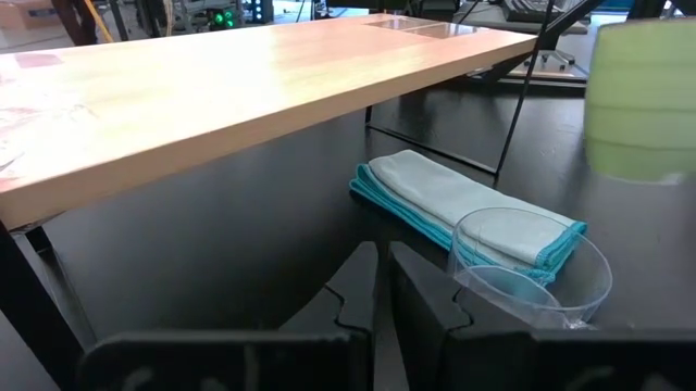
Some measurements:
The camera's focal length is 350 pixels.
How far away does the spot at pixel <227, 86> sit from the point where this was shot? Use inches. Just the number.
7.0
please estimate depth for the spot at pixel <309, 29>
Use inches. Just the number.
12.9
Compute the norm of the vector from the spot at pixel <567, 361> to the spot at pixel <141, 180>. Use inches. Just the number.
5.1
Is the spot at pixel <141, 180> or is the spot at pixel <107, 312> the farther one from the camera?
spot at pixel <107, 312>
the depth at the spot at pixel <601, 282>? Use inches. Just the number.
10.3
